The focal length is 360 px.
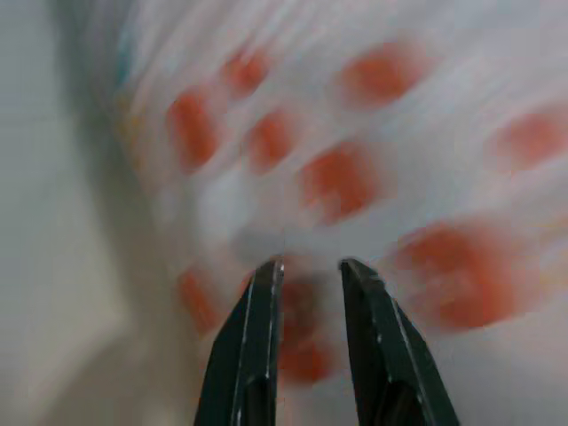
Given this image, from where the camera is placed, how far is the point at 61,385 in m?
0.196

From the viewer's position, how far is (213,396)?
0.216 ft

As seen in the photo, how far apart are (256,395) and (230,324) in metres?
0.017

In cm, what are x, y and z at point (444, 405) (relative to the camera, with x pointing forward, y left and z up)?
(6.6, -2.9, -3.5)

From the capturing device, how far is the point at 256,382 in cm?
6.8

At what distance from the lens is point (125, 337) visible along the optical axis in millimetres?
213

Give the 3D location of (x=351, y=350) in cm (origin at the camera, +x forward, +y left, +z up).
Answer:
(9.7, -1.7, -3.6)

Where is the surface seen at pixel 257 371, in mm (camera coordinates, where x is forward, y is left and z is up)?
(70, 5, -30)

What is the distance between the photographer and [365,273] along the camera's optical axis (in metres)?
0.099

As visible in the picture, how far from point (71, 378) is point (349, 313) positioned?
0.177 m

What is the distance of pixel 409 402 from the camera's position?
68 millimetres

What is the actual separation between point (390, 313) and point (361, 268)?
23 mm

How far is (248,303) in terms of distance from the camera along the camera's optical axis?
8.5cm

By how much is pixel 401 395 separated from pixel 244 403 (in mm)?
30

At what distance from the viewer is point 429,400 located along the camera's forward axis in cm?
6.6

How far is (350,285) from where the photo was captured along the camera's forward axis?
100mm
